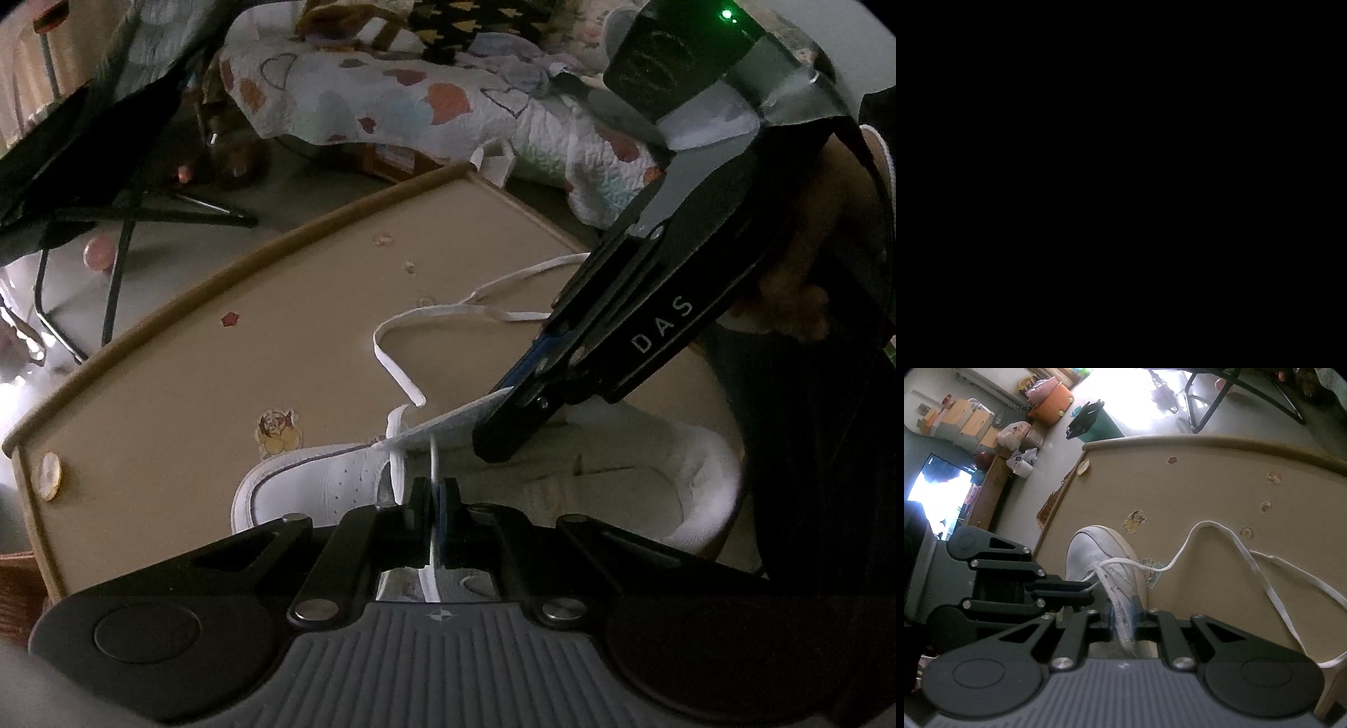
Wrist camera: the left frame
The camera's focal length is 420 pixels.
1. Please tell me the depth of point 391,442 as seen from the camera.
I'd estimate 6.6 in.
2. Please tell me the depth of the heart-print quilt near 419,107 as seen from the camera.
I'd estimate 27.1 in.
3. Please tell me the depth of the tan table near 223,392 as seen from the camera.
I'd estimate 9.3 in.
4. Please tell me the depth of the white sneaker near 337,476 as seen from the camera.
I'd estimate 6.6 in.
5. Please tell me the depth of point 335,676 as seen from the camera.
I'd estimate 1.7 in.
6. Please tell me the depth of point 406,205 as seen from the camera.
I'd estimate 13.7 in.
